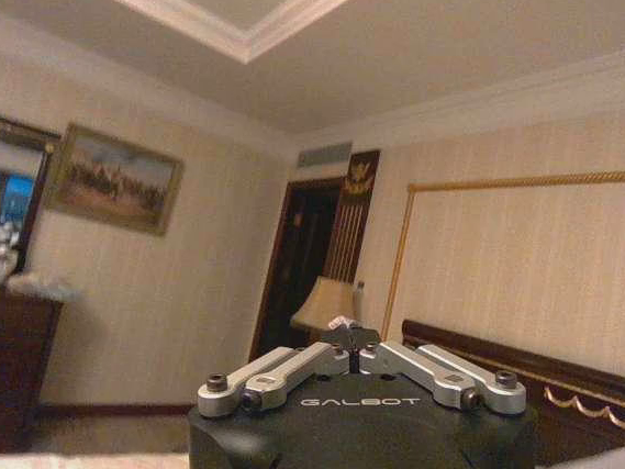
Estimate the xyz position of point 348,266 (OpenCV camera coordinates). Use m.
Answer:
(0.253, 0.221, 3.001)

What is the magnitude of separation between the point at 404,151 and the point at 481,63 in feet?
2.569

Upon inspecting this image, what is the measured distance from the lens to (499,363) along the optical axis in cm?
191.0

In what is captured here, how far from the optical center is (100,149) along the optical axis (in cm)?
315.3

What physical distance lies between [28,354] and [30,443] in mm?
615

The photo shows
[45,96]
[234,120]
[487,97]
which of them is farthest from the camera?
[234,120]

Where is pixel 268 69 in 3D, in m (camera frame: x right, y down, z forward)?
(-0.276, -1.041, 2.739)

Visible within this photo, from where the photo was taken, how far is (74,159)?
3064 millimetres

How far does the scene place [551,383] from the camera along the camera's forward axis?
1.716 metres

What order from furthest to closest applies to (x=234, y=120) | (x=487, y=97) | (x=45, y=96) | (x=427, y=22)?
(x=234, y=120), (x=45, y=96), (x=487, y=97), (x=427, y=22)

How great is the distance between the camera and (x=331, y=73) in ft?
8.568

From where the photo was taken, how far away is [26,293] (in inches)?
100.35

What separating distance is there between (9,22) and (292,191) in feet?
7.532

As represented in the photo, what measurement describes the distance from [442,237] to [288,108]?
1.622 m

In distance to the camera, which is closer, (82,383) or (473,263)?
(473,263)

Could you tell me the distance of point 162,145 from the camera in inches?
133.86

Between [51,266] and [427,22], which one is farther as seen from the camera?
[51,266]

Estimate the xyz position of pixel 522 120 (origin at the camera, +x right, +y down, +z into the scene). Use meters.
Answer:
(1.078, -0.587, 2.186)

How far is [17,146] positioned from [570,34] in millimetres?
3199

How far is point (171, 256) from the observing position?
3484 millimetres

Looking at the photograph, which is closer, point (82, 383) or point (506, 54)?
point (506, 54)

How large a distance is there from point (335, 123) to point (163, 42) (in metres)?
1.370

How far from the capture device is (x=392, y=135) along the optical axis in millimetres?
2965
